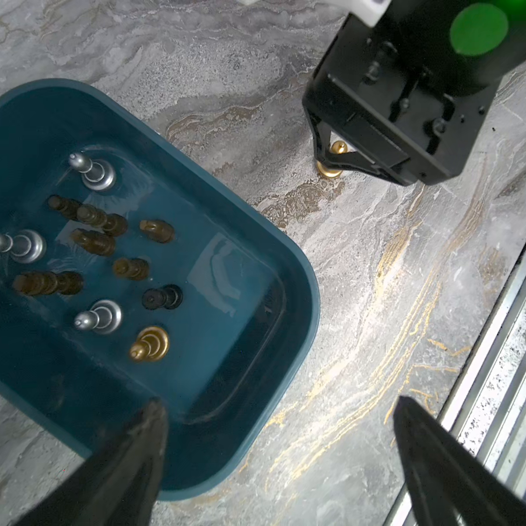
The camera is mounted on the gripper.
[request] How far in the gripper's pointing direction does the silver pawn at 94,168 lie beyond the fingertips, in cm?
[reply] 16.5 centimeters or so.
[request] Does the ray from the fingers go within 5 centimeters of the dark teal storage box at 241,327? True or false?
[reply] false
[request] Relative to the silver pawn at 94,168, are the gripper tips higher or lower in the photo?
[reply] In the photo, the gripper tips appear lower than the silver pawn at 94,168.
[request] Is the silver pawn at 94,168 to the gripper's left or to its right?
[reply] Pretty sure it's left.
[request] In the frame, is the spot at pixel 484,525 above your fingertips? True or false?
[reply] False.
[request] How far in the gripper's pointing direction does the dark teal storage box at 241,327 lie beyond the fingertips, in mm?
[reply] 123 millimeters forward.
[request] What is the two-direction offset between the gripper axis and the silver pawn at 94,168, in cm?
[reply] Aligning the claw with the silver pawn at 94,168 in the gripper frame takes 14.4 centimeters left and 3.7 centimeters up.
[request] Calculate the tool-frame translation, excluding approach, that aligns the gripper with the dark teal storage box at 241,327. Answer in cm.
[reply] It's 3.4 centimeters left and 7.2 centimeters down in the gripper's frame.
